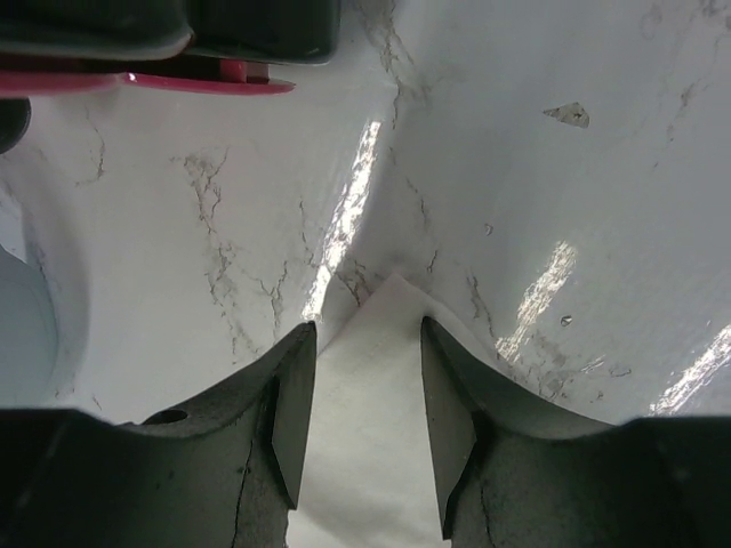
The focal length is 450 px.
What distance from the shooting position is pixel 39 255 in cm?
17.6

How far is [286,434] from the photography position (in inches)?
3.83

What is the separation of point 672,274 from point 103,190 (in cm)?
18.8

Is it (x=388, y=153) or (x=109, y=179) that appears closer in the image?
(x=388, y=153)

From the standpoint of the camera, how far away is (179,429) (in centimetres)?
6.2

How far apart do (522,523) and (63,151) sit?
0.582ft

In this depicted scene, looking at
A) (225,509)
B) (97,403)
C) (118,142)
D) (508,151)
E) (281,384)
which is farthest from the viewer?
(97,403)

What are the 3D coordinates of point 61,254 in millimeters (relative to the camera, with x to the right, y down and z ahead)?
(-122, -9, 174)

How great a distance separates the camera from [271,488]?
3.36 inches

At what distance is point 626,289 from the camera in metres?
0.13

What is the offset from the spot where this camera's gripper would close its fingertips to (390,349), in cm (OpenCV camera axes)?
(0.8, 0.8, 1.0)

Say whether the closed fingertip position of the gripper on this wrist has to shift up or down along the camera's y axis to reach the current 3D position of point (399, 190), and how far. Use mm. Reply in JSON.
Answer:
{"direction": "up", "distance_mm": 45}

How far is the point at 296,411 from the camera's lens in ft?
0.36

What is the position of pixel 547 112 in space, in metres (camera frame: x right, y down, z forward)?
(0.047, -0.044, 0.119)

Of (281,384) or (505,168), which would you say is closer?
(281,384)

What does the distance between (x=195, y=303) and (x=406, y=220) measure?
0.09 metres

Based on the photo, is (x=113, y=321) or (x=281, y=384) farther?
(x=113, y=321)

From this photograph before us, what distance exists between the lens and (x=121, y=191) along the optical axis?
0.16m

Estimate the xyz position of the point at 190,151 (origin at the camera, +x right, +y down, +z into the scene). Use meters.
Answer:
(-0.059, -0.041, 0.145)

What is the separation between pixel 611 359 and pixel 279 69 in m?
0.14

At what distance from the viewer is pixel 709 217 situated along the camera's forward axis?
0.395 feet

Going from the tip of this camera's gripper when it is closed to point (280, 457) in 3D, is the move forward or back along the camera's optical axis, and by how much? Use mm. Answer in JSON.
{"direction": "back", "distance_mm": 57}

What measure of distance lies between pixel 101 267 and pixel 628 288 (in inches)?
7.34

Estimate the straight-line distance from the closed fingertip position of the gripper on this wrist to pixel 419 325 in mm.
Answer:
18

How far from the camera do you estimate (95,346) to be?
19.1 centimetres

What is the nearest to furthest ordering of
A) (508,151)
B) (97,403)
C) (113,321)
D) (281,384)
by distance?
(281,384)
(508,151)
(113,321)
(97,403)

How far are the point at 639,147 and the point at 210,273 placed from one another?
14.1 cm
